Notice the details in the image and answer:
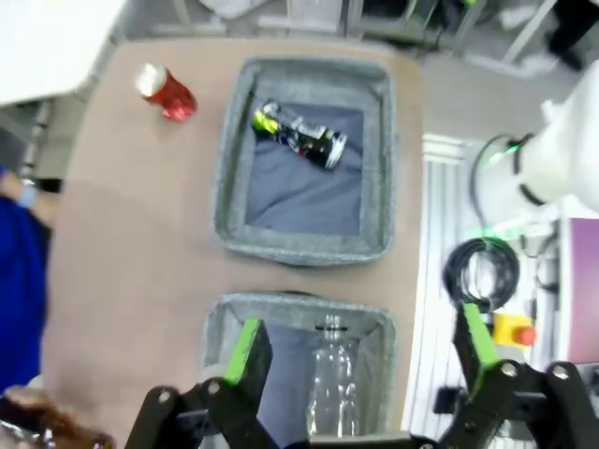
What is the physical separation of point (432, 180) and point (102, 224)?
23.47 inches

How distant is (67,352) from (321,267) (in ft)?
1.382

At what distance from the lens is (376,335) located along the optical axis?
1.240 ft

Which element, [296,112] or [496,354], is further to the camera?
[296,112]

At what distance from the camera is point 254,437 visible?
75 mm

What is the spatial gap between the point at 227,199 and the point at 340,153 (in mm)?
165

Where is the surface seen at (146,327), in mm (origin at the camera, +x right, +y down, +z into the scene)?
(-218, 140, 438)

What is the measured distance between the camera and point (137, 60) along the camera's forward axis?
53.1 cm

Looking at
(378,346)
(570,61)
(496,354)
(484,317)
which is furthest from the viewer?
(570,61)

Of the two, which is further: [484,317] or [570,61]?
[570,61]

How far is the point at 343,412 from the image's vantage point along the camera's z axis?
39.6cm

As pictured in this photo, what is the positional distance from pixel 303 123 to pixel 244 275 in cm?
22.5

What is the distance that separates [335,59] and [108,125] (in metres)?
0.390

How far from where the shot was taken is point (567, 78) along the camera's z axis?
1511 mm

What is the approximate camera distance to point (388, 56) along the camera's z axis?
1.789 feet

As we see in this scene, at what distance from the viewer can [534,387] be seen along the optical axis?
79 millimetres

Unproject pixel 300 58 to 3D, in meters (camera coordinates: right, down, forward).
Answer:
(0.002, -0.240, 0.436)

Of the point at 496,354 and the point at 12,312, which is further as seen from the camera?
the point at 12,312

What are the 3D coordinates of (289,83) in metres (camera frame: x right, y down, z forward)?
(-0.015, -0.222, 0.484)

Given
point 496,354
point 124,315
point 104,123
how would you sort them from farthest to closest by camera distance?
point 104,123
point 124,315
point 496,354

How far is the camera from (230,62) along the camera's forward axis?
0.532 meters

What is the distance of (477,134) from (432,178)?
39.22 inches

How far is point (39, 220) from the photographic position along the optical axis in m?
0.468
